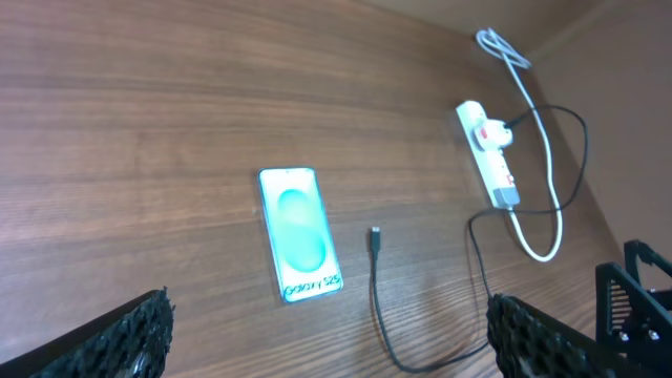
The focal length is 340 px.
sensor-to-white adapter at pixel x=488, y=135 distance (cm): 58.2
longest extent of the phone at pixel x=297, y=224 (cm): 14.3
